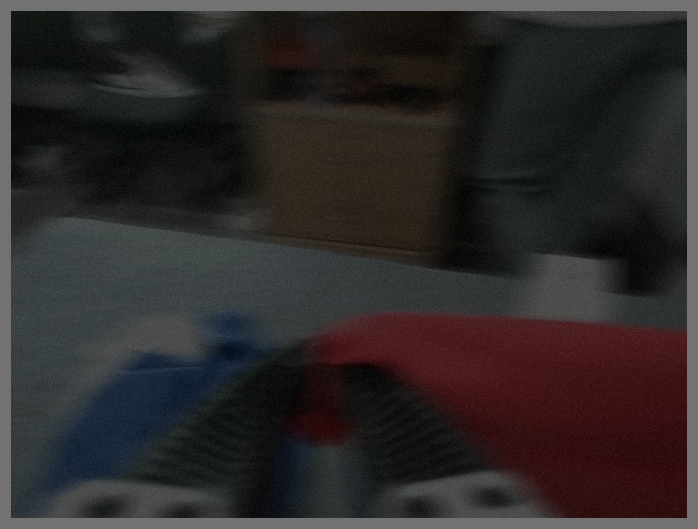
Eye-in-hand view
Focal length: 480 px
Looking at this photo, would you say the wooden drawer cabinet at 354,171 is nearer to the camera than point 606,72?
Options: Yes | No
No
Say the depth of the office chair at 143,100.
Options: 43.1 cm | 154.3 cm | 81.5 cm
154.3 cm
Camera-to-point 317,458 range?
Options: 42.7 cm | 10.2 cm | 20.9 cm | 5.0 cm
42.7 cm
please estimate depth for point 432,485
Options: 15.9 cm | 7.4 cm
7.4 cm
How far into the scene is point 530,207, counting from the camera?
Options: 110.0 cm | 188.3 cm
110.0 cm
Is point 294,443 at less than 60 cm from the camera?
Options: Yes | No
Yes
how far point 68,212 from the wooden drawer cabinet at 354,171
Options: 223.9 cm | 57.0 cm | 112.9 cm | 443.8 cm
112.9 cm
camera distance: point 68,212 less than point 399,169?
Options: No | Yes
No
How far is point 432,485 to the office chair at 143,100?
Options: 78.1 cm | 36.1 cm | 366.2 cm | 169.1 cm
169.1 cm
